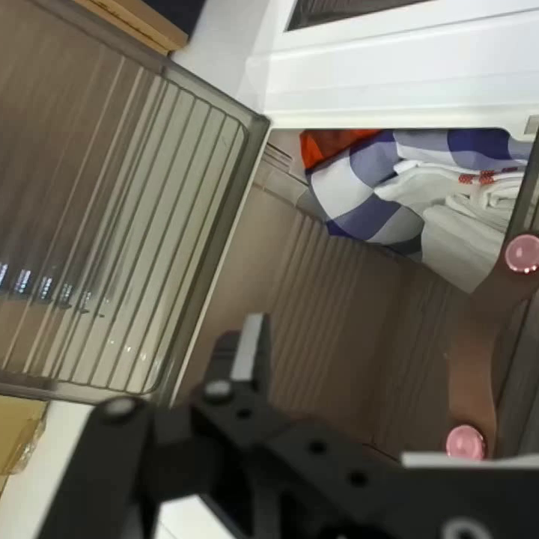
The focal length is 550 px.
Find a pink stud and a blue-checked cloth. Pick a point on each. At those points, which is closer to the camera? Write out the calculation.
Pink stud: pixel (525, 251), depth ≈ 20.6 cm
Blue-checked cloth: pixel (372, 219), depth ≈ 42.2 cm
Comparison: 20.6 < 42.2
Closer: pink stud
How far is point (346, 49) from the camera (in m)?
0.312
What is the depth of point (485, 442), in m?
0.199
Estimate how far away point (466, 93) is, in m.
0.249
